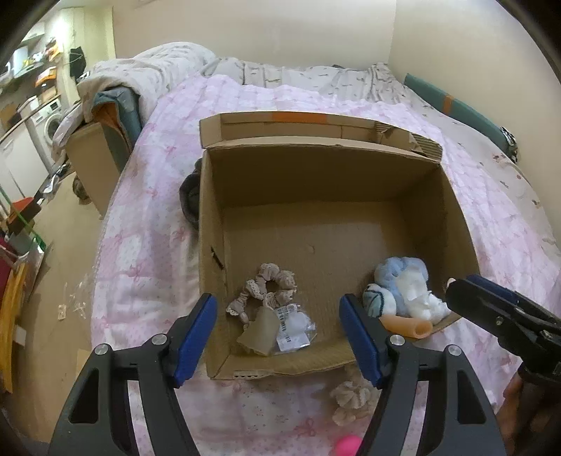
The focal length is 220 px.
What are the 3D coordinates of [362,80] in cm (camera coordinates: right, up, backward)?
(51.6, 96.7, -97.9)

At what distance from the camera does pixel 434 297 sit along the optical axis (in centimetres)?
15.7

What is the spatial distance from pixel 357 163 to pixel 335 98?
70.1 centimetres

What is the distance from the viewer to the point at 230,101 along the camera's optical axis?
0.576 m

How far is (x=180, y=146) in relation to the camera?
1.233 ft

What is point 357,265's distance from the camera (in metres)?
0.251

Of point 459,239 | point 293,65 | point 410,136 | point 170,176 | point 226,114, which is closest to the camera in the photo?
point 459,239

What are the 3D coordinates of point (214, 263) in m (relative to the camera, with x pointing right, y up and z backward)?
(-0.053, -0.020, -0.174)

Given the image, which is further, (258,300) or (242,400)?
(258,300)

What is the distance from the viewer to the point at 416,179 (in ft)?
0.790

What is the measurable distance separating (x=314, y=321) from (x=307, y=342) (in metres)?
0.029

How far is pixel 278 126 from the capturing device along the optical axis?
326 millimetres

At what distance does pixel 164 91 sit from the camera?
0.435 meters

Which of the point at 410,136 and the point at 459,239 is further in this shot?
the point at 410,136

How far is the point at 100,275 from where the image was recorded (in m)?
0.244

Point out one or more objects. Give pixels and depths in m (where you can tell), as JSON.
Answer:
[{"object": "cardboard box", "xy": [210, 218]}, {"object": "grey quilt", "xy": [316, 77], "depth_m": 0.888}, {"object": "bed", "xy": [147, 196], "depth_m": 0.283}, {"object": "blue-and-white plush toy", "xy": [403, 291], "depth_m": 0.184}, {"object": "crumpled clear packet", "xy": [293, 326]}]

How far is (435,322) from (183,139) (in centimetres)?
50.2

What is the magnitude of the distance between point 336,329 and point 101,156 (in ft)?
2.743
